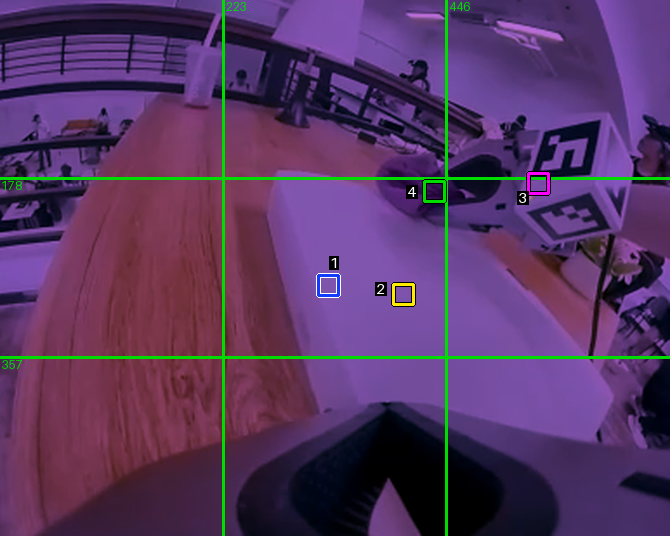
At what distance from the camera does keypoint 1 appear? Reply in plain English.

From the lens, keypoint 1 is about 15.4 cm away.

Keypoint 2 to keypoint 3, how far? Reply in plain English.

The distance from keypoint 2 to keypoint 3 is 13.3 cm.

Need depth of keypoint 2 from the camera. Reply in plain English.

From the viewpoint of this photo, keypoint 2 is 16.2 cm away.

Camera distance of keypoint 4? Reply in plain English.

From the viewpoint of this photo, keypoint 4 is 25.4 cm away.

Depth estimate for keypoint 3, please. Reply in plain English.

The depth of keypoint 3 is 15.2 cm.

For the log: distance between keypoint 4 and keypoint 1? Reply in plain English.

From keypoint 4 to keypoint 1 it is 17.2 cm.

